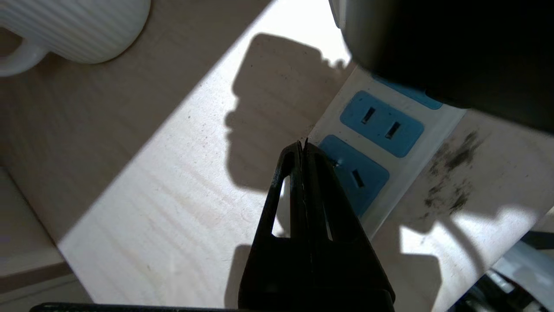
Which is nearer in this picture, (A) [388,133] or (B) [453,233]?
(A) [388,133]

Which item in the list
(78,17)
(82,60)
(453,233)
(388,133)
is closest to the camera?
(388,133)

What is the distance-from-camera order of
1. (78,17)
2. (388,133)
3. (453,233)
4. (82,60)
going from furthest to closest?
(82,60), (78,17), (453,233), (388,133)

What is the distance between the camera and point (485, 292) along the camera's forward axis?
1.896 ft

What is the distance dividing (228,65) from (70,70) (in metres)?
0.137

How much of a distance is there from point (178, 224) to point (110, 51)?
137mm

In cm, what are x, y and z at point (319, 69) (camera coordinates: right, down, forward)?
(2.7, -5.6, 17.6)

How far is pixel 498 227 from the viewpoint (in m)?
0.142

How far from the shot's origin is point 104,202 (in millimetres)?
206

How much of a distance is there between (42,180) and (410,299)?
27.1 cm

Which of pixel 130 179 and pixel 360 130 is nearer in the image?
pixel 360 130

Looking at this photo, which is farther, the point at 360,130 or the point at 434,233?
the point at 434,233

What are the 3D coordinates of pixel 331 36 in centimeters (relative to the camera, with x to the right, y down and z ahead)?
(3.5, -7.7, 17.7)

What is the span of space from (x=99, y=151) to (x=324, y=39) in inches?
7.15

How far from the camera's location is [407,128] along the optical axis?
0.393ft

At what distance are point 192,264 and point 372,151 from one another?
134mm

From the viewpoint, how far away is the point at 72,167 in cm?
21.7

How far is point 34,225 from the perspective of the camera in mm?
219

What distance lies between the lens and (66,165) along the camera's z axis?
21.9 cm

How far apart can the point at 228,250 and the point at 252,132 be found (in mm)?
77

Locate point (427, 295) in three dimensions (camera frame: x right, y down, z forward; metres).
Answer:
(0.079, 0.071, 0.146)

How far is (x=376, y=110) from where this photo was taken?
125 millimetres

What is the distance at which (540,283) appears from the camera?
490mm
